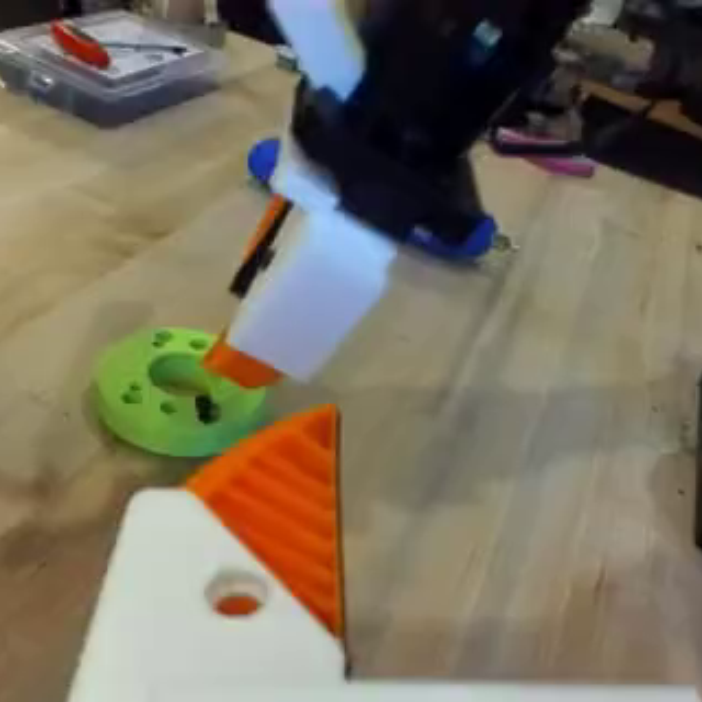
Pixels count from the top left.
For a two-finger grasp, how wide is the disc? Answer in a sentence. The estimated width of the disc is 8.7 cm.
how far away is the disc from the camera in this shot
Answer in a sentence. In camera coordinates, the disc has a depth of 42.9 cm.
